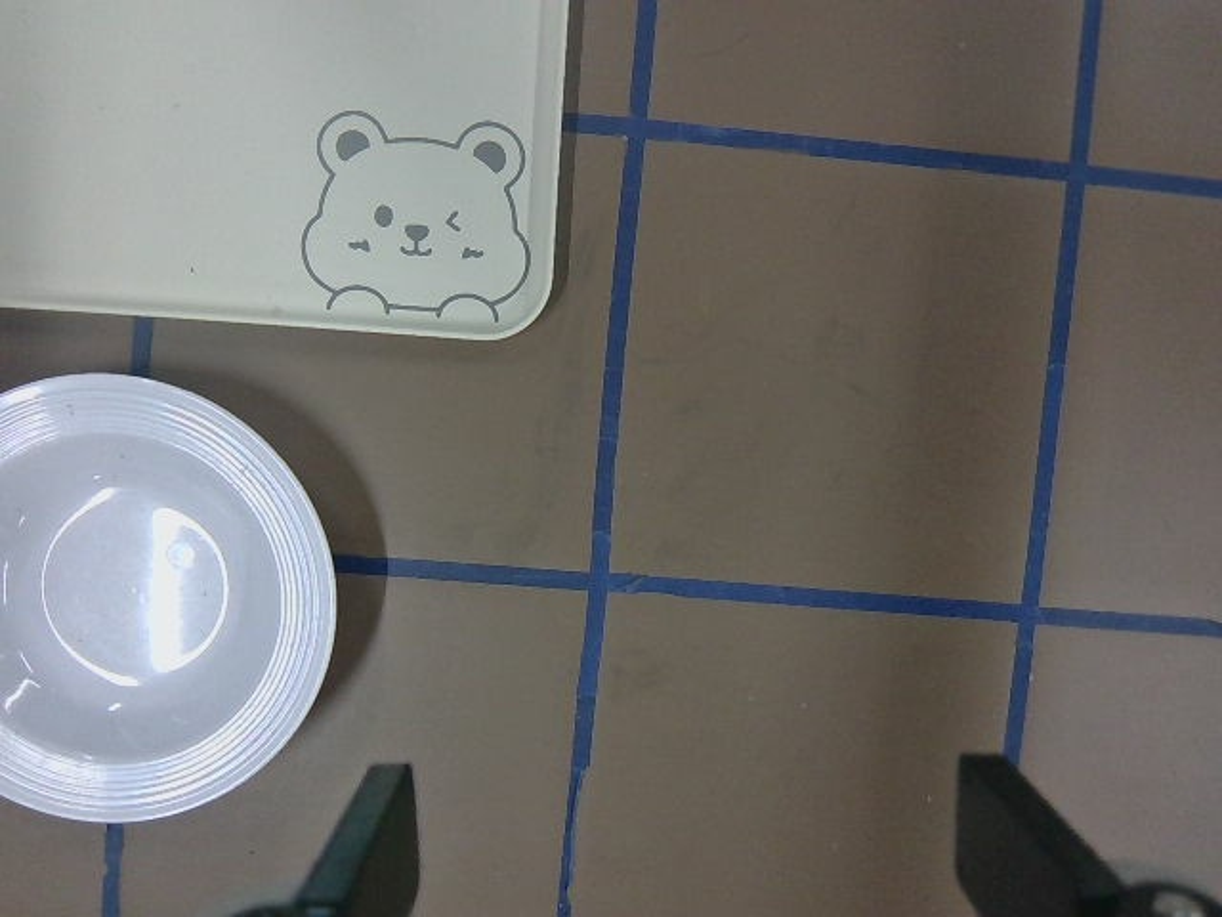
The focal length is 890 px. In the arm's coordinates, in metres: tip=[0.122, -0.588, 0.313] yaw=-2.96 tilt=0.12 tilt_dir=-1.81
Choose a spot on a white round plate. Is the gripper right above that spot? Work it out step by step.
White round plate: at (167, 577)
Spot straight below the gripper: (611, 565)
Error right in the image ≈ -0.231 m
Error up in the image ≈ 0.002 m
Image right, in the arm's axes = (cos(yaw), sin(yaw)) = (cos(-2.96), sin(-2.96)) = (-0.984, -0.181)
Image up, in the arm's axes = (-sin(yaw), cos(yaw)) = (0.181, -0.984)
Move = error right × image right + error up × image up = -0.231 × (-0.984, -0.181) + 0.002 × (0.181, -0.984) = (0.228, 0.040) m
Target = tip + move = (0.122, -0.588) + (0.228, 0.040) = (0.350, -0.548) m
Length of the move = √(0.228² + 0.040²) = 0.231 m
Lined up (within 0.02 m)? 0.231 ≥ 0.02, so no
